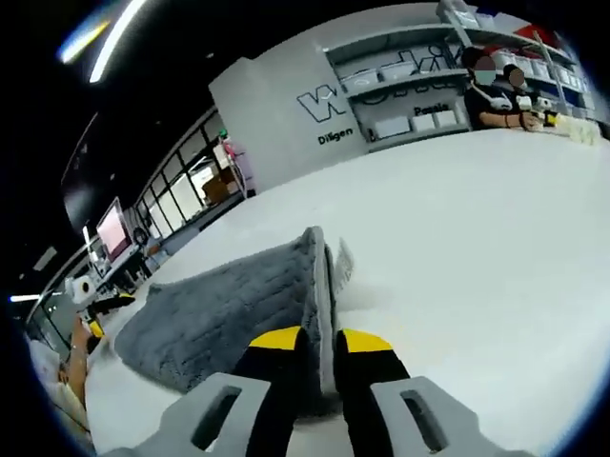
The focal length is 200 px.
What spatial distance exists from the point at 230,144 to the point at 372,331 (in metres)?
2.934

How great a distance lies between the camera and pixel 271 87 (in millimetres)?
2033

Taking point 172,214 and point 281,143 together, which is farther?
point 172,214

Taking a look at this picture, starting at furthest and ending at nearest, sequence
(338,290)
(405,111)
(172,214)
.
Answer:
(172,214) > (405,111) > (338,290)

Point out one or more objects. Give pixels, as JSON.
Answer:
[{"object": "grey towel", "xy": [230, 305]}]

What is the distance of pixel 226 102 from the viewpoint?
2.141m

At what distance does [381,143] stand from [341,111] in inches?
29.32

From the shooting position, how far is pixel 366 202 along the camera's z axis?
324mm

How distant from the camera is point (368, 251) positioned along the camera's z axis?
200mm

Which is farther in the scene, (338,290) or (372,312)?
(338,290)

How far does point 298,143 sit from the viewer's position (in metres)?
2.397

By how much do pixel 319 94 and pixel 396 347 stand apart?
8.778 feet

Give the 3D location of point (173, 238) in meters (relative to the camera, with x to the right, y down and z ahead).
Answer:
(-1.858, 0.008, 2.150)

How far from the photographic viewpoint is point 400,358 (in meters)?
0.092

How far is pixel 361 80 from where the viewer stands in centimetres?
161.5

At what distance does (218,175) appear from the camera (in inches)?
113.42

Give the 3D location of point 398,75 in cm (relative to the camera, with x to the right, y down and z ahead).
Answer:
(84.6, -167.8, 144.9)

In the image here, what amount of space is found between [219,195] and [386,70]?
299.7cm
